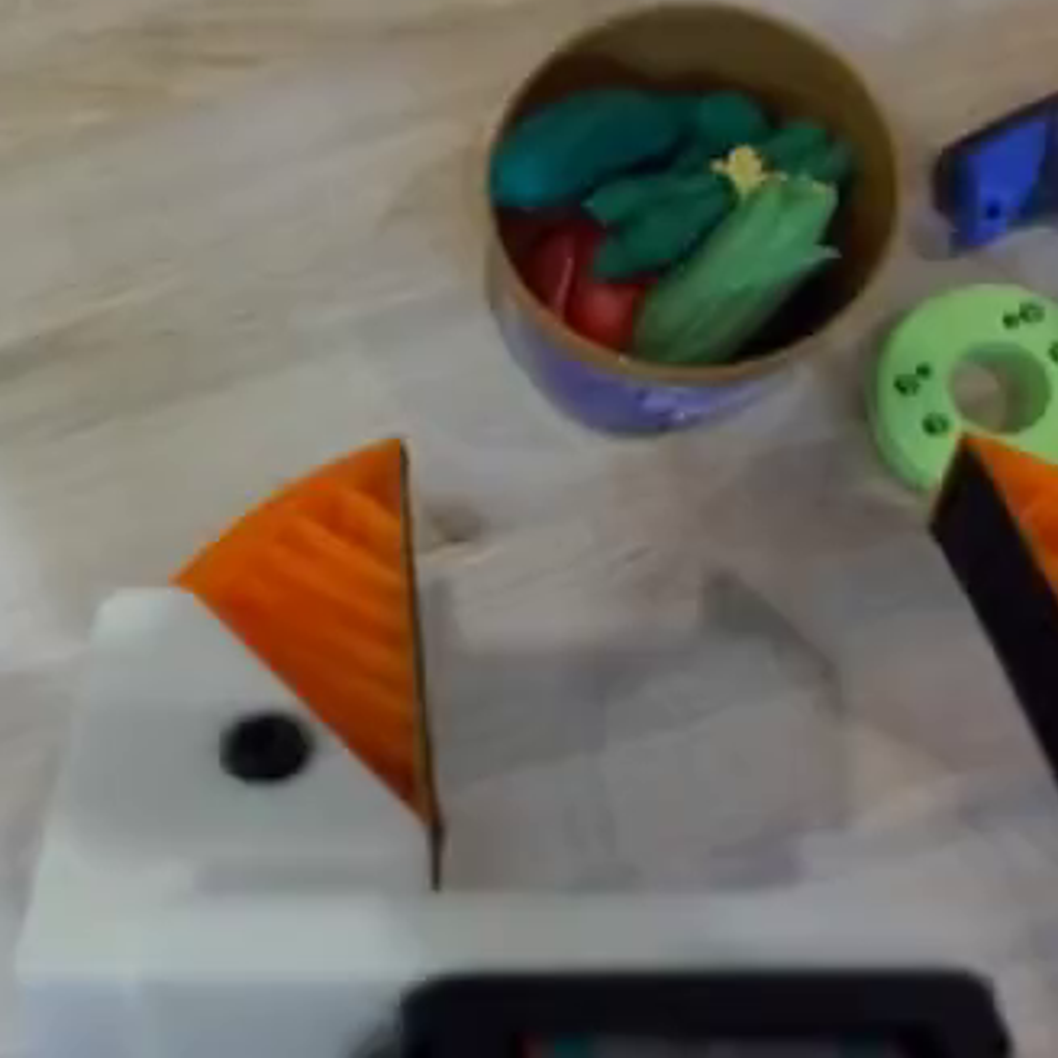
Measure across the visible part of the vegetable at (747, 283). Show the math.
True span ≈ 3.3 cm
Opposite edges: (707, 242), (772, 309)
Apparent span = √((772 - 707)² + (309 - 242)²) = 93 px
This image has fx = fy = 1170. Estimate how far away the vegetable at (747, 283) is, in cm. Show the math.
Depth = focal length × true span / apparent span = 1170 × 3.3 / 93 = 41.5 cm
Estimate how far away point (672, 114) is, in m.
0.454
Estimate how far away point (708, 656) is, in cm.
45.8
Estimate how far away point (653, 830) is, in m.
0.439
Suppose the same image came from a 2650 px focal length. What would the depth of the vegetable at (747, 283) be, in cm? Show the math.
Depth = focal length × true span / apparent span = 2650 × 3.3 / 93 = 94.0 cm
